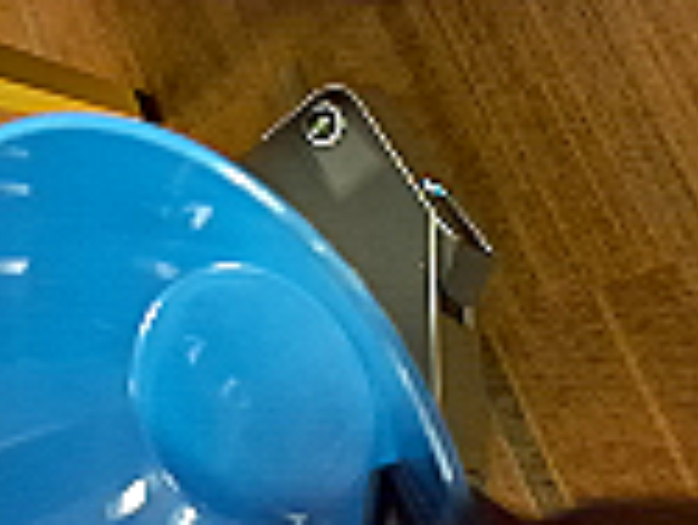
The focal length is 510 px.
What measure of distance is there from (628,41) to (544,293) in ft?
1.318

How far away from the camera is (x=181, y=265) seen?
176mm

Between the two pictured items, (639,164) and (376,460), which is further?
(639,164)

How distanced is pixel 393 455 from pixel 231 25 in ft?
3.578

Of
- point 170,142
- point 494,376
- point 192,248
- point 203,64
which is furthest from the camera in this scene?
point 203,64

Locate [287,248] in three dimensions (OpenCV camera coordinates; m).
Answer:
(-0.018, -0.004, 0.148)

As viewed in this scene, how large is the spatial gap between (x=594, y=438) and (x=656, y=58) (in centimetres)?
59.6

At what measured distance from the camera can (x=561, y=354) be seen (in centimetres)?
84.4

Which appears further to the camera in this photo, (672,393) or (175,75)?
(175,75)

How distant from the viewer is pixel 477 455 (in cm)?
72.3

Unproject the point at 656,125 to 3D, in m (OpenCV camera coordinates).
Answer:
(0.456, -0.204, 0.764)

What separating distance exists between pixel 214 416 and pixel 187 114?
1.048m

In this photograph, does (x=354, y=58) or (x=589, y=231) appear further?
(x=354, y=58)

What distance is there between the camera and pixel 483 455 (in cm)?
74.9

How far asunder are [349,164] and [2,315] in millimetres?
518

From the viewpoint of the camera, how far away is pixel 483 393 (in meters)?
0.754

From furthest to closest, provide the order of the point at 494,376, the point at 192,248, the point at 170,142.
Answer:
the point at 494,376
the point at 192,248
the point at 170,142

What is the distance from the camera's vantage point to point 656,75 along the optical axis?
759 millimetres

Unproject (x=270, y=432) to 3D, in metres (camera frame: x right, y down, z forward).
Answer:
(-0.026, 0.057, 0.168)

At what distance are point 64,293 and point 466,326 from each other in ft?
1.934

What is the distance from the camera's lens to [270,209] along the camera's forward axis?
0.117 meters

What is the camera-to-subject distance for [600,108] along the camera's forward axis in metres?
0.790

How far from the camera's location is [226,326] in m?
0.176
